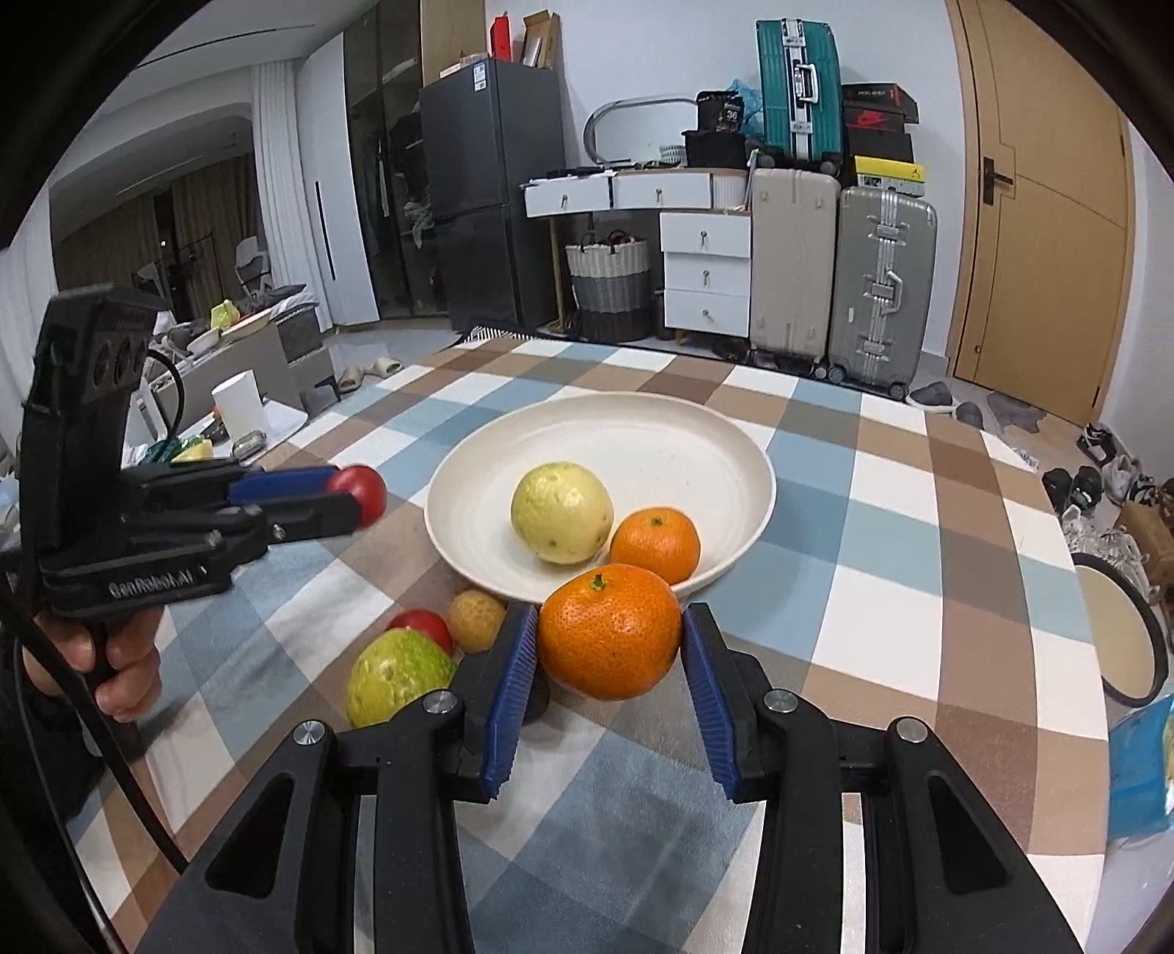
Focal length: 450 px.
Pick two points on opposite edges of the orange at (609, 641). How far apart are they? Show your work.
Real size ≈ 3.6 cm
Opposite edges: (609, 565), (609, 699)
Size in pixels = 699 − 565 = 134 px
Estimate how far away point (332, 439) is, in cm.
38.1
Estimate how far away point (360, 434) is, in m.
0.38
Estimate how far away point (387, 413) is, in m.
0.41
